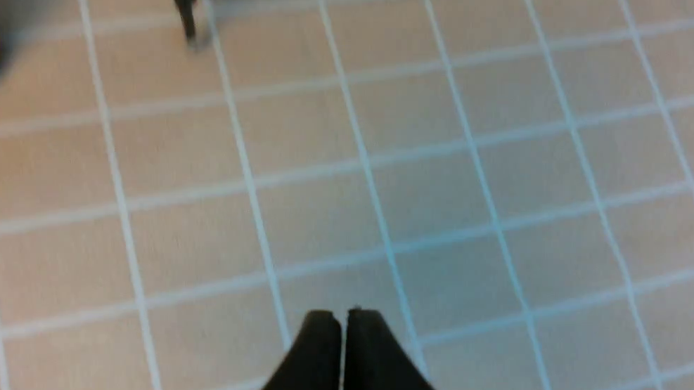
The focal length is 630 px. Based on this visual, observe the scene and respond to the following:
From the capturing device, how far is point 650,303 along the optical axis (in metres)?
0.271

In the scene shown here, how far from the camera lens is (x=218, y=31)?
0.255m

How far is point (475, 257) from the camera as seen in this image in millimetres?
257

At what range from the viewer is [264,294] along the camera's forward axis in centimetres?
23.3

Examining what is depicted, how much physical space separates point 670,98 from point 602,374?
13.2cm

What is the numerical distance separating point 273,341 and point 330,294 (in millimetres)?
27

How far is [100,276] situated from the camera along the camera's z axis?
0.727ft

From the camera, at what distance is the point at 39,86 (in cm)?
23.2

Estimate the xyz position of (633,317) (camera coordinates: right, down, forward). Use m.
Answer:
(0.119, 0.051, 0.267)

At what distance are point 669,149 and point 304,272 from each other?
176mm

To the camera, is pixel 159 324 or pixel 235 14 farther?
pixel 235 14

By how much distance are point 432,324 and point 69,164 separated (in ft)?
0.485

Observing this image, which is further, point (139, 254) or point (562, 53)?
point (562, 53)

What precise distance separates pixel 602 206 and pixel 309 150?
0.423ft

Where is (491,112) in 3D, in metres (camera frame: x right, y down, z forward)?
(0.062, -0.036, 0.274)

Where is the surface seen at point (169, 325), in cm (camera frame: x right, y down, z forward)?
(-6.3, 4.6, 22.3)

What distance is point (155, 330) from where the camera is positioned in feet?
0.728

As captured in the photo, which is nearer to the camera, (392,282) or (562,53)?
(392,282)

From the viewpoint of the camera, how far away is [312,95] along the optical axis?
0.843 ft

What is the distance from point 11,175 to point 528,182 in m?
0.201

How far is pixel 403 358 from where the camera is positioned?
0.311 ft
